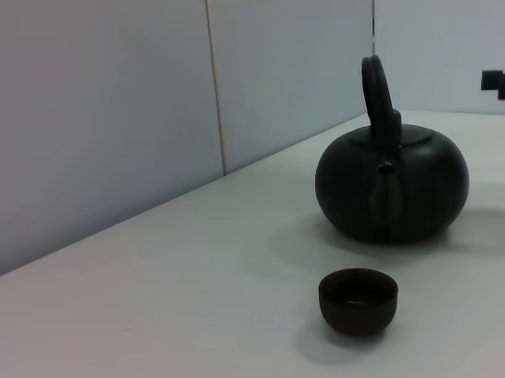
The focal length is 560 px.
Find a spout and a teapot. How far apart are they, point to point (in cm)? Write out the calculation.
Spout: pixel (385, 204), depth ≈ 44.5 cm
Teapot: pixel (392, 180), depth ≈ 43.6 cm
Gap across the image ≈ 1.9 cm
Depth gap = 44.5 - 43.6 = 0.9 cm
Straight-line distance = sqrt(gap across the image^2 + depth gap^2) = sqrt(1.9^2 + 0.9^2) = 2.1 cm
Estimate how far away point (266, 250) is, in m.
0.491
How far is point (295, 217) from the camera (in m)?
0.558
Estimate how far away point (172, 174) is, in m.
0.635
